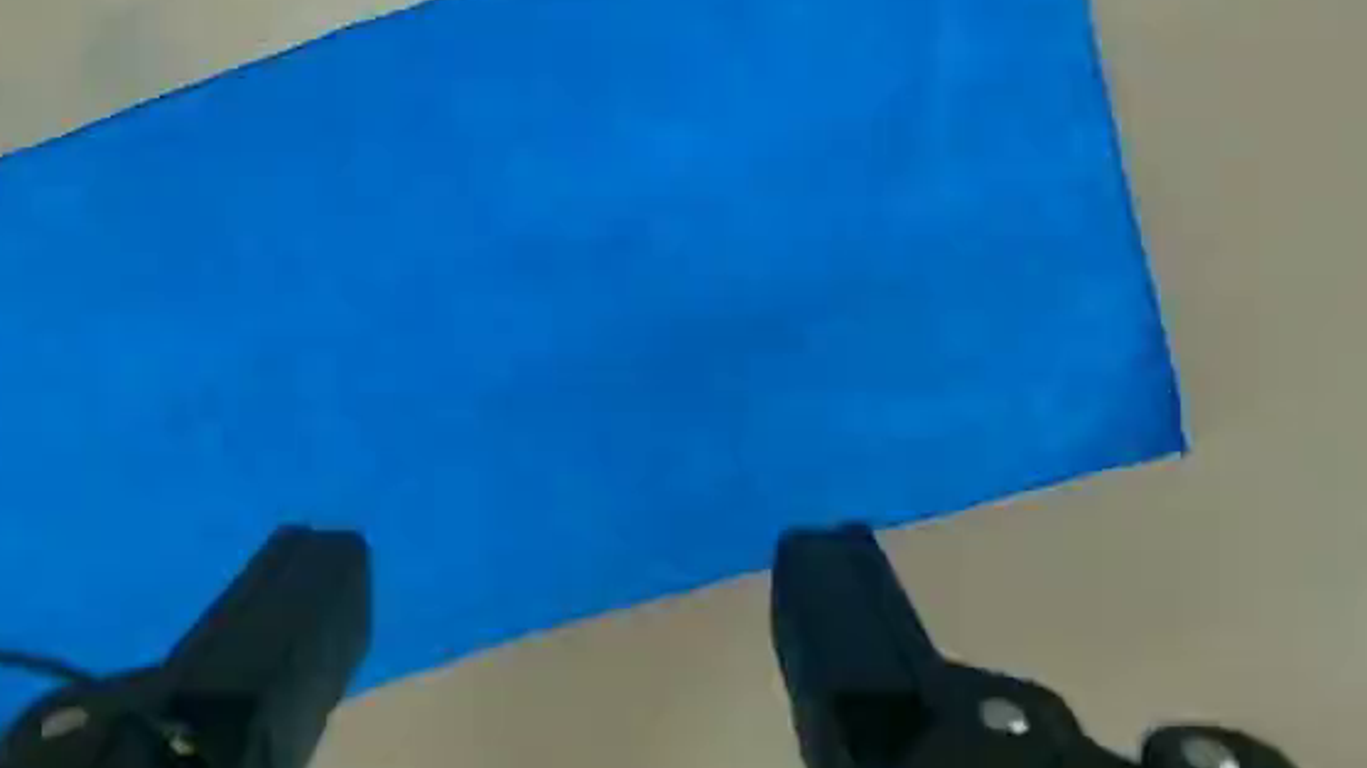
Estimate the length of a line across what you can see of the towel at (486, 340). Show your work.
True span ≈ 33.8 cm
Opposite edges: (393, 16), (568, 621)
Span in the image = √((568 − 393)² + (621 − 16)²) = 630 px
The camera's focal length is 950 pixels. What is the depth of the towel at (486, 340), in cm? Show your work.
Distance from the camera = focal length × true span ÷ span in the image = 950 × 33.8 ÷ 630 = 51.0 cm
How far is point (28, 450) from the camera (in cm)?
50.5
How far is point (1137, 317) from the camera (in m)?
0.497
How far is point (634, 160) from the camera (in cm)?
47.9
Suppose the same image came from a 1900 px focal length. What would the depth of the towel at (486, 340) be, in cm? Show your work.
Distance from the camera = focal length × true span ÷ span in the image = 1900 × 33.8 ÷ 630 = 101.9 cm
